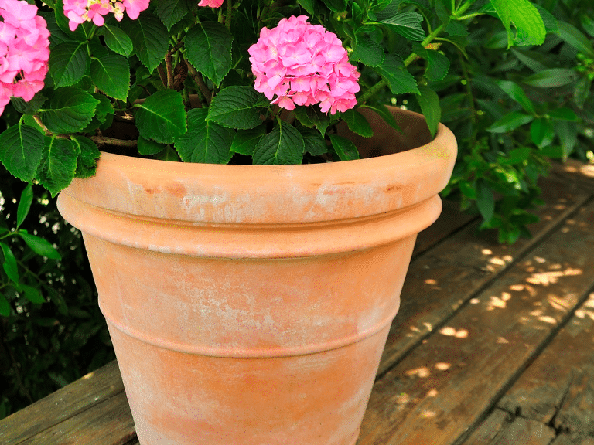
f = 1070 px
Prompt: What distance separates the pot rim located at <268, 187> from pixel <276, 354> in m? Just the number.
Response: 0.206

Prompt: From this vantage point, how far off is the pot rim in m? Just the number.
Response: 1.072

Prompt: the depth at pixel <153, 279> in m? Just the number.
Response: 1.154

